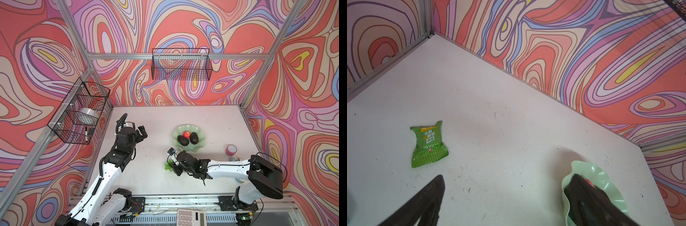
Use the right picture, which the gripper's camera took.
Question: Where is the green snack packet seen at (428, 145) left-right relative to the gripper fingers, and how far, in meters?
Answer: 0.166 to the left

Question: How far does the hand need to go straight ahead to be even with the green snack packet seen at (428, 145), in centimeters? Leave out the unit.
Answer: 15.5

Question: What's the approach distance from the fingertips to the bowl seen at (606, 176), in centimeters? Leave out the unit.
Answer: 19.5

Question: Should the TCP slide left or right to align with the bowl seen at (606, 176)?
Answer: right

